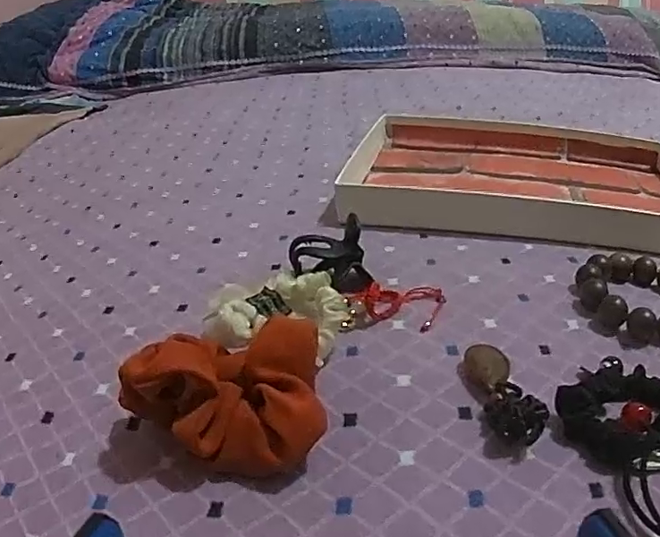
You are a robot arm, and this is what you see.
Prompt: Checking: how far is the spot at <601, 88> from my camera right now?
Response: 99.9 centimeters

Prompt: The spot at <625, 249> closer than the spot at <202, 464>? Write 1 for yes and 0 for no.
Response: 0

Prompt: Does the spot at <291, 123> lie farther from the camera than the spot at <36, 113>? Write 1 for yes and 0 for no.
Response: 0

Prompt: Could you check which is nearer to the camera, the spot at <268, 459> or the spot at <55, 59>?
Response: the spot at <268, 459>

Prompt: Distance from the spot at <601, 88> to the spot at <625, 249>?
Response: 77.5 centimeters

